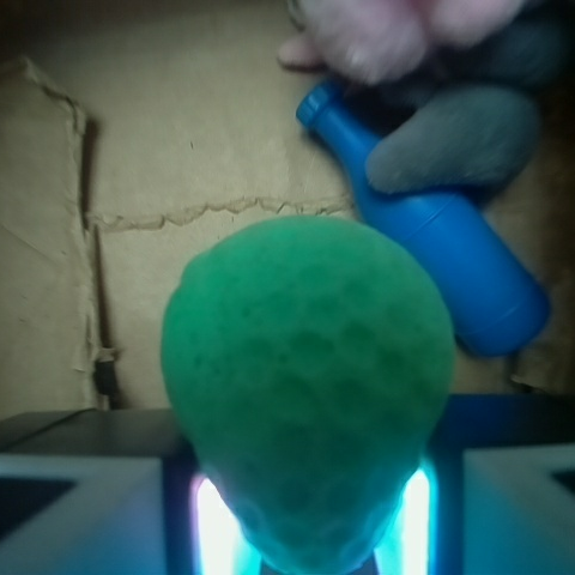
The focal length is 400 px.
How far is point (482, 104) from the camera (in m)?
0.10
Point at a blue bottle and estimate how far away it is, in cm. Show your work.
Position in the image: (497, 304)
Edges: (315, 87), (525, 344)
Apparent size = sqrt((525 - 315)^2 + (344 - 87)^2) = 332 px
Physical size: about 11.1 cm
Depth = focal length * physical size / apparent size = 400 * 11.1 / 332 = 13.4 cm
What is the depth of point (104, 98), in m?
0.15
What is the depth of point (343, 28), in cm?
9.2
